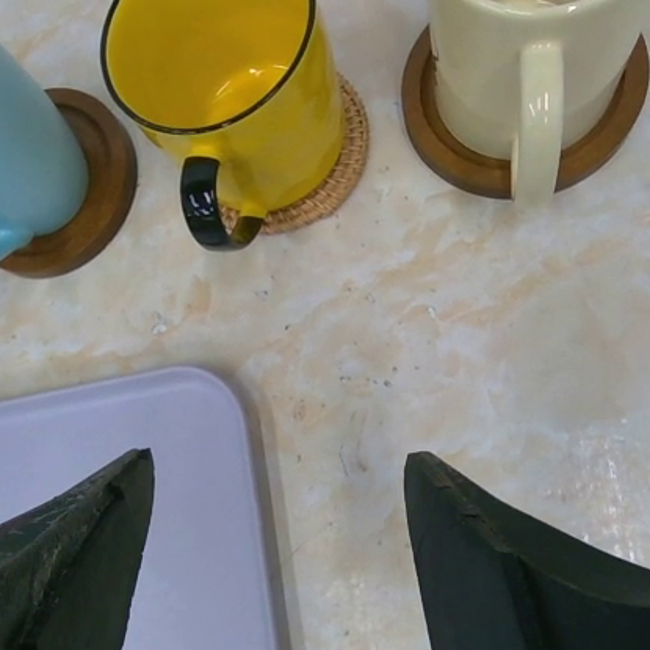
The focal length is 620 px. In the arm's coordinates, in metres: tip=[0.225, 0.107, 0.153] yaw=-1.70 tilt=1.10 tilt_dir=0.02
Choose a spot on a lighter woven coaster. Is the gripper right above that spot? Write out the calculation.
Lighter woven coaster: at (320, 204)
Where the gripper would land: (365, 487)
Error right in the picture ≈ -0.018 m
Error up in the picture ≈ 0.136 m
Picture right, in the arm's axes = (cos(yaw), sin(yaw)) = (cos(-1.70), sin(-1.70)) = (-0.129, -0.992)
Picture up, in the arm's axes = (-sin(yaw), cos(yaw)) = (0.992, -0.129)
Move = error right × picture right + error up × picture up = -0.018 × (-0.129, -0.992) + 0.136 × (0.992, -0.129) = (0.137, 0.000) m
Goal = tip + move = (0.225, 0.107) + (0.137, 0.000) = (0.362, 0.107) m
Length of the move = √(0.137² + 0.000²) = 0.137 m
Lined up (within 0.02 m)? 0.137 ≥ 0.02, so no
